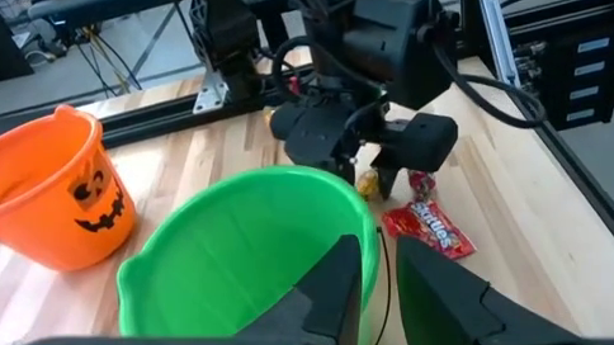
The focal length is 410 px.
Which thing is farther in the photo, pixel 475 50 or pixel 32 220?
pixel 475 50

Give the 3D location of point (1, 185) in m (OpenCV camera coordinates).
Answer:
(-0.348, 0.016, 0.497)

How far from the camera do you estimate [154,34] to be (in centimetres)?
366.9

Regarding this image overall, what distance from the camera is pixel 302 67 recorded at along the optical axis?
2.176 ft

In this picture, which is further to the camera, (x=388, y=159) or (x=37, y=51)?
(x=37, y=51)

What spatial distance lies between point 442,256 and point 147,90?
0.79 meters

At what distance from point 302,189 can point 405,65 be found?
0.12 metres

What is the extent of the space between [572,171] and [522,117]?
10.4cm

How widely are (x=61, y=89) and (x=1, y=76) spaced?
36.75 inches

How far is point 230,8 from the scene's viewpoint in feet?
1.80

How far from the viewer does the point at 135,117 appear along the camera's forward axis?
28.00 inches

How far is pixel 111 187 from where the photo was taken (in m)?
0.47

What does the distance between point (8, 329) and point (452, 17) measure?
1.746 ft

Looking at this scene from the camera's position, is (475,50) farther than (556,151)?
Yes

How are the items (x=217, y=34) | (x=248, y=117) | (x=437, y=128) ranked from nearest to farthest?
(x=437, y=128), (x=217, y=34), (x=248, y=117)

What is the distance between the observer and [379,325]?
1.115ft

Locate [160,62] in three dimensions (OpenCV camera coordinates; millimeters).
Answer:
(-1090, -822, 3189)

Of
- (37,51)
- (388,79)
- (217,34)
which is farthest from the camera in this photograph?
(37,51)

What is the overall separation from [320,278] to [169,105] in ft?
2.22

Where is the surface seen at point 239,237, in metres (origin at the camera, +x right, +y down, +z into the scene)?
(-0.055, 0.054, 0.344)

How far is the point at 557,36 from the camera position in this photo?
57.7 centimetres

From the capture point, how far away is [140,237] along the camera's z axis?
508mm

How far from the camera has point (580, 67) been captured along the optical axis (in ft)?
1.95
